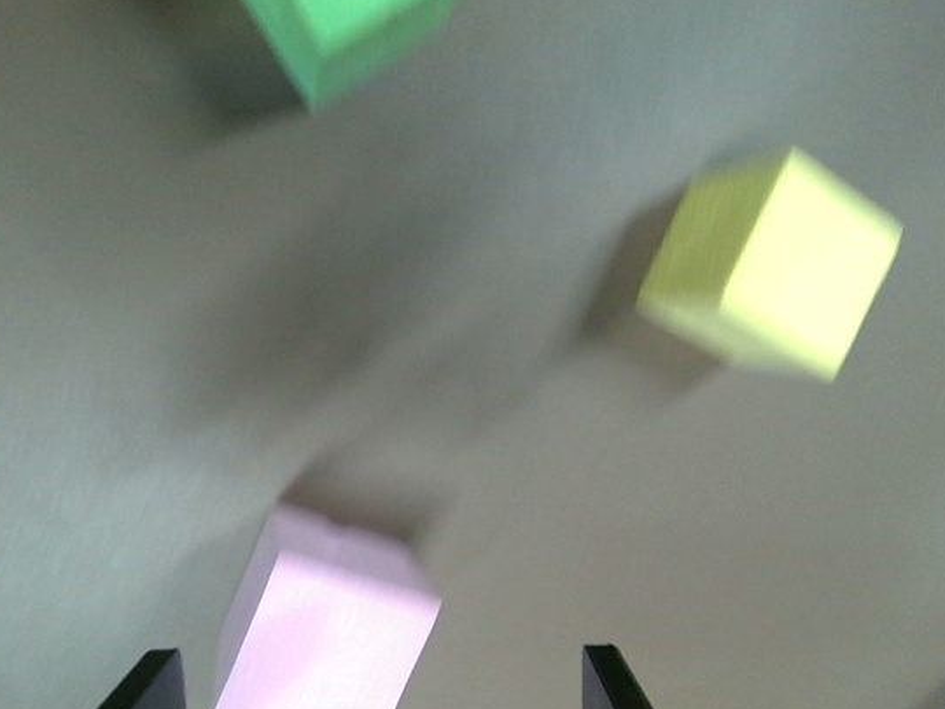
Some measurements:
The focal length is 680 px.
Input: In the picture, is the loose yellow block @ (772,265) further left or further right than the green block @ (347,30)? Answer in JSON.
Output: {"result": "right"}
Input: I need the loose yellow block @ (772,265) at the loose pink block @ (322,634). Do I move it left or right in the picture? Answer in JSON.
Output: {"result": "left"}
Input: With this view, which vertical direction should the gripper go to line up with the green block @ (347,30)? Answer in JSON.
Output: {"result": "up"}
Input: Relative to the loose pink block @ (322,634), is the green block @ (347,30) up or down in the image? Answer in JSON.
Output: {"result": "up"}
Input: Should the gripper move up or down in the image if it needs to get away from the loose yellow block @ (772,265)? Answer in JSON.
Output: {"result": "down"}
